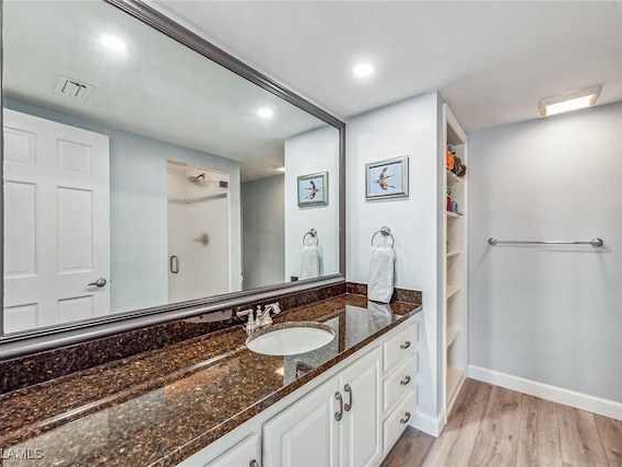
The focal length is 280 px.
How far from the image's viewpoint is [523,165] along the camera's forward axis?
7.35 feet

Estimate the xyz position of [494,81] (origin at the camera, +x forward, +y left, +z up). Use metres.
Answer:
(1.63, -1.08, 0.89)

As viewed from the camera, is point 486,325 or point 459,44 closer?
point 459,44

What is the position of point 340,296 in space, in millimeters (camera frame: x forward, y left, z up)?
(2109, -224, -475)

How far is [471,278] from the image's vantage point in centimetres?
248

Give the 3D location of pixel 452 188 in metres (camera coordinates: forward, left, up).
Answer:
(2.52, -1.27, 0.40)

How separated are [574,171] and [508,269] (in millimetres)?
858

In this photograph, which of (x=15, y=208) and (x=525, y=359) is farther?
(x=525, y=359)

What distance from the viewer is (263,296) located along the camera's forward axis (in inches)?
62.9

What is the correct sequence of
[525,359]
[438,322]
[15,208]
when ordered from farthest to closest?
[525,359] → [438,322] → [15,208]

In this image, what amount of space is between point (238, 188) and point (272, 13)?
810mm

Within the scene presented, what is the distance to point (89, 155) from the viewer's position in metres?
1.04

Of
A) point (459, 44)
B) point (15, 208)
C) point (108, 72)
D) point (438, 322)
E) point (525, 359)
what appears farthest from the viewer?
point (525, 359)

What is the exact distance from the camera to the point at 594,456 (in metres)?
1.59

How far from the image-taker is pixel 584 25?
1181 mm

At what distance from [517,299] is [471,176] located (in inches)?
43.0

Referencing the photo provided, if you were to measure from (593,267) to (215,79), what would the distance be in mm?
2729

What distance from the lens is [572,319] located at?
205 cm

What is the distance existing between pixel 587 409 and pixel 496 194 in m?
1.69

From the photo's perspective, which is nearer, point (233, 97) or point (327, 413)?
point (327, 413)

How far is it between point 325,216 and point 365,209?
11.9 inches

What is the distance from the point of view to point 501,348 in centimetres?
234

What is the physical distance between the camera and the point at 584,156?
2.00 meters
